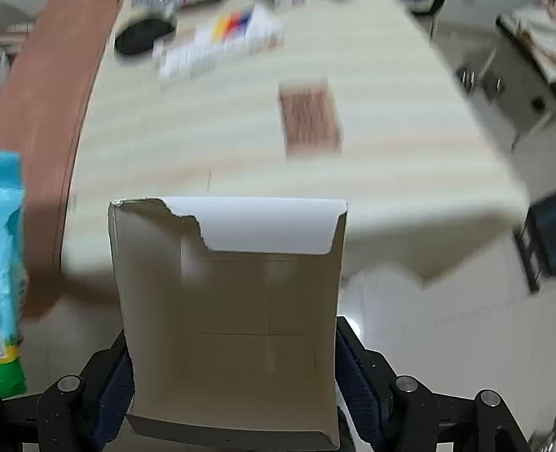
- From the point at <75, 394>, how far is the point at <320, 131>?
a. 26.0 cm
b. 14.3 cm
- a
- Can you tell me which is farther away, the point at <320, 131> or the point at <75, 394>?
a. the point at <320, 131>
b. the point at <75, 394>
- a
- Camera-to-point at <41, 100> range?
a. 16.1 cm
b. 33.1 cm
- b
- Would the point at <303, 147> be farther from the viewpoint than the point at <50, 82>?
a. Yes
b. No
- b
